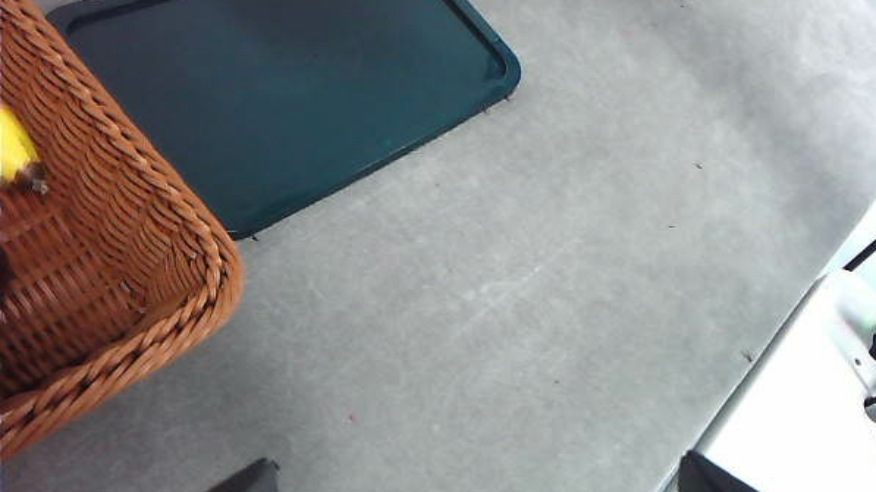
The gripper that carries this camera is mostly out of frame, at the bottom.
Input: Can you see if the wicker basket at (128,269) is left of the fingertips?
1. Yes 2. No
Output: 1
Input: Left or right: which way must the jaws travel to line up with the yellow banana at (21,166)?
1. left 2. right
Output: 1
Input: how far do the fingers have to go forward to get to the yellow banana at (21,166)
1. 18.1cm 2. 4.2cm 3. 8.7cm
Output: 1
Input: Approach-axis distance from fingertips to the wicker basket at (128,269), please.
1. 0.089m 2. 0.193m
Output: 2
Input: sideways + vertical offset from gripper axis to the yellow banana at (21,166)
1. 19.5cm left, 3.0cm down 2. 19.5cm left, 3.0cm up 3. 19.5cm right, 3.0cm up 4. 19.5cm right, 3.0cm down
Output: 2
